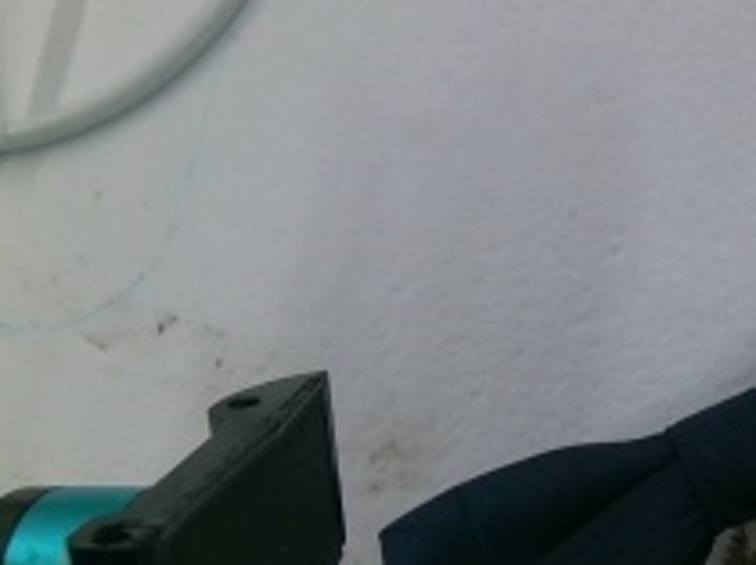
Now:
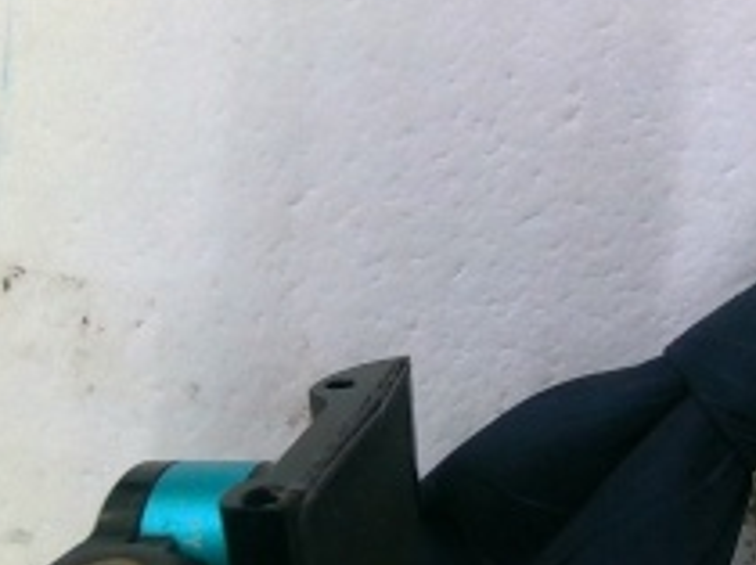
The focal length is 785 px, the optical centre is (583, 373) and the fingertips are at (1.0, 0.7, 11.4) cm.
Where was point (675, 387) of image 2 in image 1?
[667, 454]
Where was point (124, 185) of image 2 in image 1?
[267, 263]
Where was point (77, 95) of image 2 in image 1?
[242, 193]
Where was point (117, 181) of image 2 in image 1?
[262, 260]
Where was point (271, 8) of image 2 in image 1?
[400, 148]
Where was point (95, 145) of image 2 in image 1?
[249, 232]
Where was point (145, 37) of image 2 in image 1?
[301, 157]
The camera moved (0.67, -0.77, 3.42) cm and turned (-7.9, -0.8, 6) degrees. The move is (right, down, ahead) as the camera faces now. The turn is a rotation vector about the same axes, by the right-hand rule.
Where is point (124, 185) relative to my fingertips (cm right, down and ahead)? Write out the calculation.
Match in image 1: (267, 263)
Lens distortion: small
Corrected for the turn = (267, 263) rotated by (7.9, 0.8, -6) degrees = (256, 185)
Shift in x = 256 − 124 = 132 px
Pixels from centre = 256 − 583 = -327 px
Depth = (focal length × move right − pixels from centre × move ahead) / shift = (785 × 0.67 − (-327) × 3.42) / 132 = (525.95 − (-1118.34)) / 132 = 1644.29 / 132 = 12.5 cm
Right of the camera = (x − centre x) × depth / focal length = (124 − 583) × 12.5 / 785 = -7.3 cm
Down from the camera = (y − centre y) × depth / focal length = (185 − 373) × 12.5 / 785 = -3.0 cm
Offset = (right, down, depth) − fingertips = (-7.3, -3.0, 12.5) − (1.0, 0.7, 11.4) = (-8.3, -3.7, 1.1) cm
Would the fingertips close on that exact spot? no
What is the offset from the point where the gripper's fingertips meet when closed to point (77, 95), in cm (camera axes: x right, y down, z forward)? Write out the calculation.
Match in image 1: (242, 193)
Lens distortion: small
Corrected for the turn = (242, 193) rotated by (7.9, 0.8, -6) degrees = (219, 114)
Shift in x = 219 − 77 = 142 px
Pixels from centre = 219 − 583 = -364 px
Depth = (focal length × move right − pixels from centre × move ahead) / shift = (785 × 0.67 − (-364) × 3.42) / 142 = (525.95 − (-1244.88)) / 142 = 1770.83 / 142 = 12.5 cm
Right of the camera ≈ -8.2 cm
Down from the camera ≈ -4.5 cm
Offset = (right, down, depth) − fingertips = (-8.2, -4.5, 12.5) − (1.0, 0.7, 11.4) = (-9.2, -5.2, 1.1) cm
Would the fingertips close on that exact spot? no
